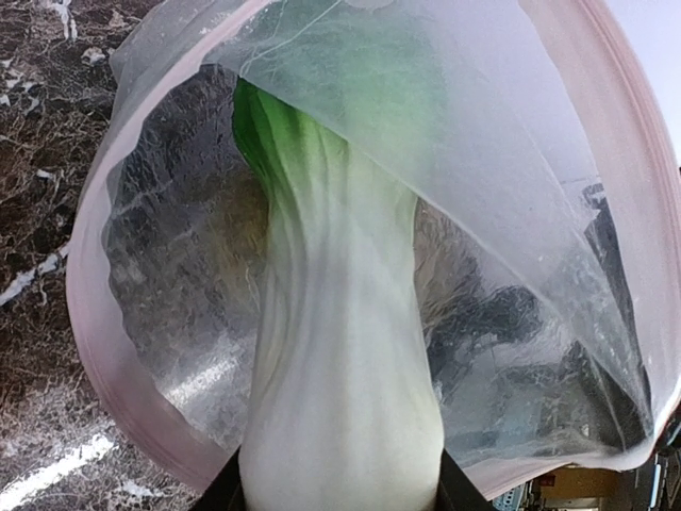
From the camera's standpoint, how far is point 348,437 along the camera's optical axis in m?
0.07

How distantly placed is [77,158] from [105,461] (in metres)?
0.16

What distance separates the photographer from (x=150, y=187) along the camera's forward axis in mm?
195

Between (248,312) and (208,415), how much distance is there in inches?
2.97

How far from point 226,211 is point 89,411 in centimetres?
15.3

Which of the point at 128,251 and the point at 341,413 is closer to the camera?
the point at 341,413

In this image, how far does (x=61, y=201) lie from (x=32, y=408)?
0.10m

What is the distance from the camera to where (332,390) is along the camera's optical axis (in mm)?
73

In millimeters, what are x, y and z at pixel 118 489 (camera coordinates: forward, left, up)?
(146, 115, -125)

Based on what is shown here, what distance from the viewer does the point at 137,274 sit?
7.21 inches

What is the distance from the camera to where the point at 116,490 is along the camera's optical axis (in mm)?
145

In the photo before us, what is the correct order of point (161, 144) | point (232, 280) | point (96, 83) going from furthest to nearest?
point (232, 280), point (161, 144), point (96, 83)

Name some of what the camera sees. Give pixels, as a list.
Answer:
- pinkish zipper (94,351)
- green leafy vegetable (341,351)

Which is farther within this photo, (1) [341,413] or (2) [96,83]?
(2) [96,83]

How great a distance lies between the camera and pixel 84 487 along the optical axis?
131mm

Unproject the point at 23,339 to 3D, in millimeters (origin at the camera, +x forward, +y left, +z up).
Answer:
(126, 144, -39)

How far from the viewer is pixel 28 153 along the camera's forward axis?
0.444 ft

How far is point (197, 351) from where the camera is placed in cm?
20.7
